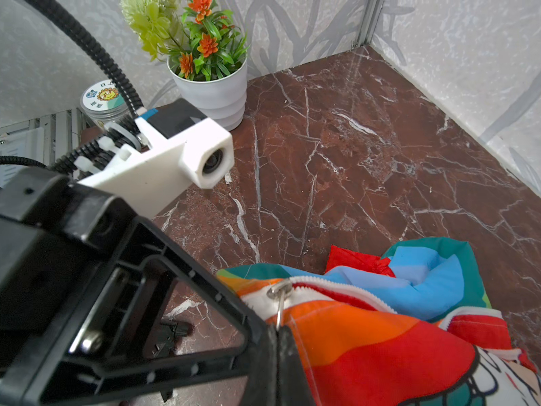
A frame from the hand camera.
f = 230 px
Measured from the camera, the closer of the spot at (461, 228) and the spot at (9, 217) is the spot at (9, 217).
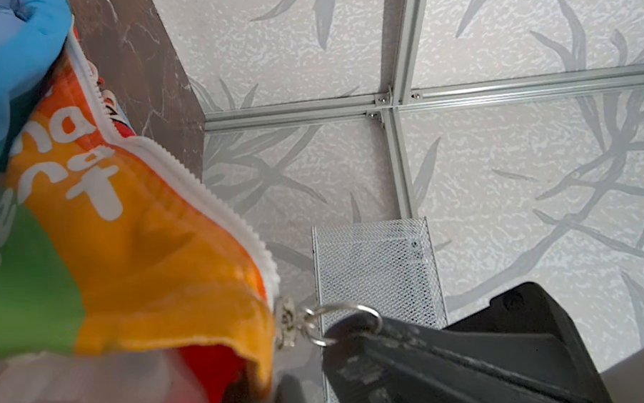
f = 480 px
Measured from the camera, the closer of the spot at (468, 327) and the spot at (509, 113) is the spot at (468, 327).
